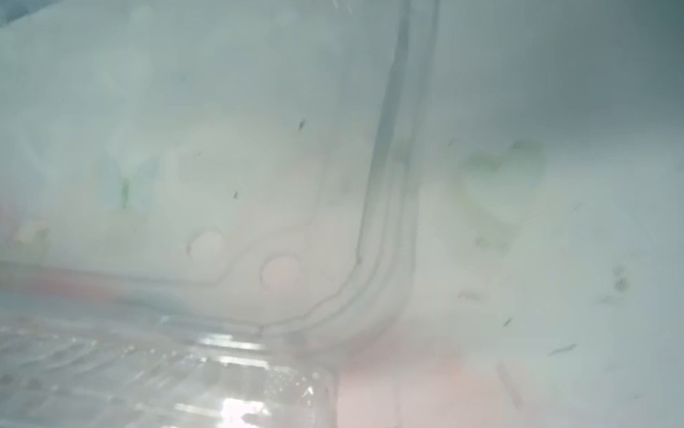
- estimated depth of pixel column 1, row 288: 27.7 centimeters.
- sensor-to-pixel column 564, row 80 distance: 20.9 centimeters.
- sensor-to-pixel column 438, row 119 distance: 22.1 centimeters.
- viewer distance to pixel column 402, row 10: 23.3 centimeters.
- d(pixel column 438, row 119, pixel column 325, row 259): 7.8 centimeters.
